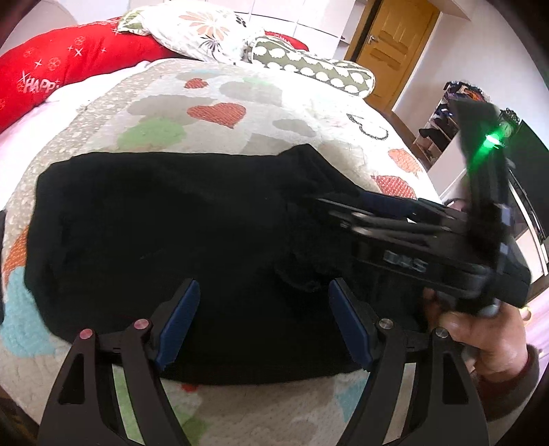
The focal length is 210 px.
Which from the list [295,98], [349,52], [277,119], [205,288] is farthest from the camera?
[349,52]

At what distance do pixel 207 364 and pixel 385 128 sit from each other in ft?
1.888

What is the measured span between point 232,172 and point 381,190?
0.209 meters

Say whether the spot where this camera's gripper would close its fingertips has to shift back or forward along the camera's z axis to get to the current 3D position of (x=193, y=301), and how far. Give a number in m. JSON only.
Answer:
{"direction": "back", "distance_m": 0.029}

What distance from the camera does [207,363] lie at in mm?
106

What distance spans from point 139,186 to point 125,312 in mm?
94

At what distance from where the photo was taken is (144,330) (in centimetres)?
6.5

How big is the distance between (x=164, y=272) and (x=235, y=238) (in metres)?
0.056

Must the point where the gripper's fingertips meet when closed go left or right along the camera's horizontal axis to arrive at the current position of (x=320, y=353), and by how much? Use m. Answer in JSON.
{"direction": "right", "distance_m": 0.039}

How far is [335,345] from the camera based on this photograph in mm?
126

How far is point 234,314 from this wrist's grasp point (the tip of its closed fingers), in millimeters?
29

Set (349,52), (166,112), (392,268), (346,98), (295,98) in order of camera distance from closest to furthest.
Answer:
1. (392,268)
2. (166,112)
3. (295,98)
4. (346,98)
5. (349,52)

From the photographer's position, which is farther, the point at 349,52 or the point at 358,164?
the point at 349,52

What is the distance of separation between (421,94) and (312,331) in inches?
122.21

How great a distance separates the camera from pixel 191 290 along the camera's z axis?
10.1 cm

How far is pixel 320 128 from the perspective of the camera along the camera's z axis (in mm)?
328

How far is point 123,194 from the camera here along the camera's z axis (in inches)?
5.34

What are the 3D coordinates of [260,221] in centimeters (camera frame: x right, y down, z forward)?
(-0.3, -0.2, 16.5)

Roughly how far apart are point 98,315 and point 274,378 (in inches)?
4.81

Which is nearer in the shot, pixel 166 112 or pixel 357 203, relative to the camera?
pixel 357 203

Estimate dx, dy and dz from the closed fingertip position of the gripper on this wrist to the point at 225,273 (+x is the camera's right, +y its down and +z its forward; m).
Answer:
(-0.025, -0.002, 0.006)

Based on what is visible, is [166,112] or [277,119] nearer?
[166,112]

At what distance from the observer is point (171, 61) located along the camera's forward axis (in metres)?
0.432

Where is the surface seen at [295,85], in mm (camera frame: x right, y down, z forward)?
(78, -344, 441)

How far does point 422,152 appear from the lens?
5.433 feet

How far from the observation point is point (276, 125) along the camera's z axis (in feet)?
0.987

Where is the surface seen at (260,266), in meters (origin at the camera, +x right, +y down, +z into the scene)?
(-0.003, 0.029, 0.145)
